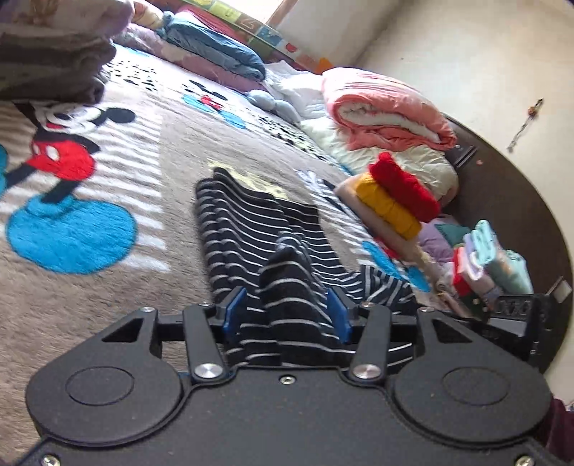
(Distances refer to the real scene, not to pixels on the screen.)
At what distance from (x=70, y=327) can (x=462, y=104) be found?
1711 millimetres

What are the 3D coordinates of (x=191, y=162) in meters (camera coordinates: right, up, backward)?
(-0.132, 0.092, -0.339)

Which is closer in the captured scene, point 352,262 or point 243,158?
point 352,262

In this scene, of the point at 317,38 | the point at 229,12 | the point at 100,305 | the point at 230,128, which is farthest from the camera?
the point at 317,38

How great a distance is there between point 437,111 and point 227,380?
1283 mm

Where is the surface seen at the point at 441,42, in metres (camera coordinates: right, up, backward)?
(1.023, 1.263, -1.238)

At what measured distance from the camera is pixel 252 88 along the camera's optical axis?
3.725 ft

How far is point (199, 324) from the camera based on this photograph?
83 millimetres

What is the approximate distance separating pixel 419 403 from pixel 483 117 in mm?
1576

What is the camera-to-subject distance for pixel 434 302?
480mm

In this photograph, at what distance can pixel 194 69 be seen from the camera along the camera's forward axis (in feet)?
3.076

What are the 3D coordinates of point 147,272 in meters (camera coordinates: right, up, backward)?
(-0.103, -0.031, -0.174)

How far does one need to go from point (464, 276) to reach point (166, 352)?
0.573 meters

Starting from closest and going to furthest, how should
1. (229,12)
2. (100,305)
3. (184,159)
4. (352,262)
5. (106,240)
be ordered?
(100,305) < (106,240) < (184,159) < (352,262) < (229,12)

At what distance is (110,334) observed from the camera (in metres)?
0.067

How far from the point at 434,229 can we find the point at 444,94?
1.004 meters

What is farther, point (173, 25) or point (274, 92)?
point (274, 92)

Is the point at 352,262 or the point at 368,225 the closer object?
the point at 352,262

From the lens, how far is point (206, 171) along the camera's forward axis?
349 millimetres

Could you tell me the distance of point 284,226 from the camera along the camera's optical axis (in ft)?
0.981

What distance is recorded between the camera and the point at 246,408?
0.050 metres

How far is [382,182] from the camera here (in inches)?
21.99

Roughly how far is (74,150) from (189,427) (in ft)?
0.964
